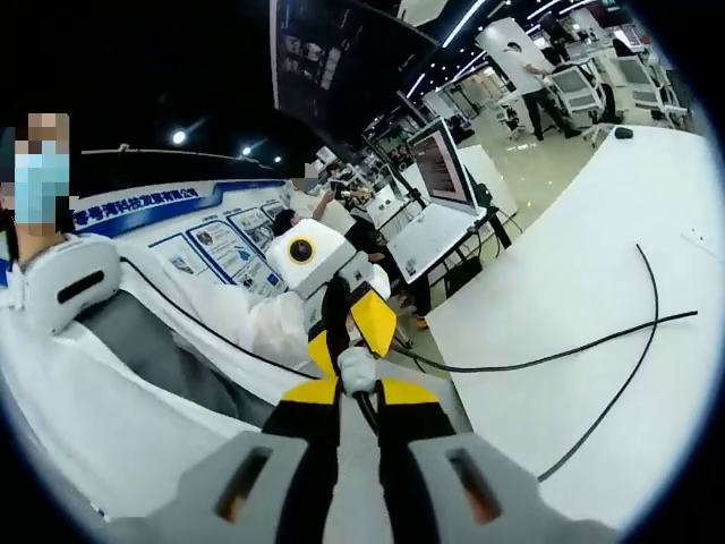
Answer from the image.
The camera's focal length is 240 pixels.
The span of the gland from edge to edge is 19mm.
